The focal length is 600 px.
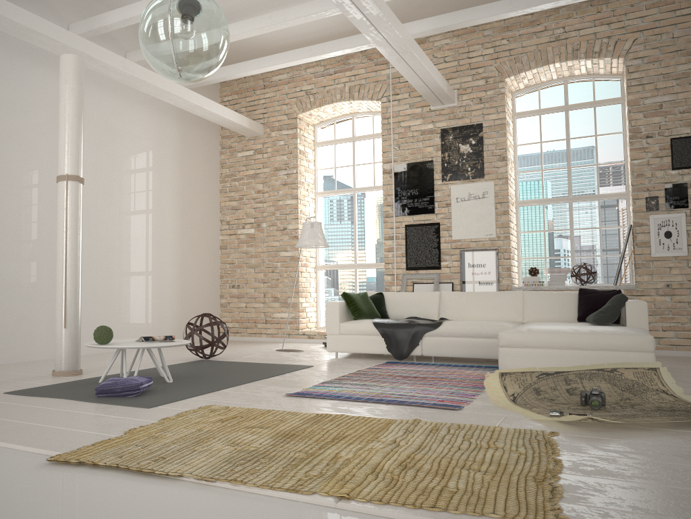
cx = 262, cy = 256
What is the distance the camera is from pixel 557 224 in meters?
8.54

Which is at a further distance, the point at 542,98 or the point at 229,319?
the point at 229,319

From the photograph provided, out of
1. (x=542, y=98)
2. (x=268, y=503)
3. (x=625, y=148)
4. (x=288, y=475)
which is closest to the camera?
(x=268, y=503)

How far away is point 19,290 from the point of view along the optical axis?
6.98 meters

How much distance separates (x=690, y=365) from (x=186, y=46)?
239 inches

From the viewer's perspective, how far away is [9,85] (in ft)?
22.9

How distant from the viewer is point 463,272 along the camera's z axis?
27.8ft

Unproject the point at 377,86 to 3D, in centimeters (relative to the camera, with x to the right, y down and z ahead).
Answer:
(177, -262, 927)

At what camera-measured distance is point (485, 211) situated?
8.35 meters

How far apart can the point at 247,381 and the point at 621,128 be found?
6.51m

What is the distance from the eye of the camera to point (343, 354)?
763 centimetres

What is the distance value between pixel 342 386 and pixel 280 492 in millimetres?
2651

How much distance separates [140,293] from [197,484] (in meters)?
6.54

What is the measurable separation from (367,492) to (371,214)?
8.01 metres

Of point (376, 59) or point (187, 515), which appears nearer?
point (187, 515)

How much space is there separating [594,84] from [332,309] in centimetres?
501

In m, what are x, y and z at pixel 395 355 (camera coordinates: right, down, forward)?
(1.48, 1.11, 6.74)

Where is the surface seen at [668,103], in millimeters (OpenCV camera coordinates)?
(4972, -1868, 7372)

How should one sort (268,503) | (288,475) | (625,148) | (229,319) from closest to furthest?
(268,503) → (288,475) → (625,148) → (229,319)

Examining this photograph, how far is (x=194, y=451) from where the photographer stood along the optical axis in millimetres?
2850

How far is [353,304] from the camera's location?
726 centimetres

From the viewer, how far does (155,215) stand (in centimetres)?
913
